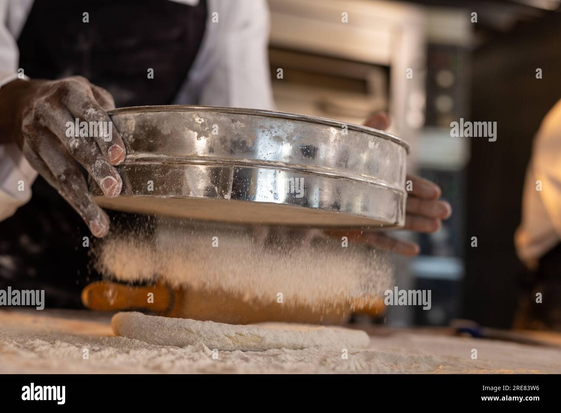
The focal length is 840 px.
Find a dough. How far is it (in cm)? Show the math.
Location: (234, 334)
Edge pixels: (111, 325), (369, 341)
Apparent size = √((369 − 111)² + (341 − 325)²) = 258 px
Actual size ≈ 24.0 cm
Distance from the camera = focal length × actual size ÷ apparent size = 840 × 24.0 ÷ 258 = 78.1 cm
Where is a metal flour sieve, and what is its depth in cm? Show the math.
Location: (258, 168)
Edge pixels: (89, 179), (404, 179)
Apparent size = 404 − 89 = 315 px
Actual size ≈ 26.6 cm
Distance from the camera = focal length × actual size ÷ apparent size = 840 × 26.6 ÷ 315 = 70.9 cm
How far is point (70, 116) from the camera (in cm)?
74.9
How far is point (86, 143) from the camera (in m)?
0.728
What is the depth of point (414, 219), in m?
0.996
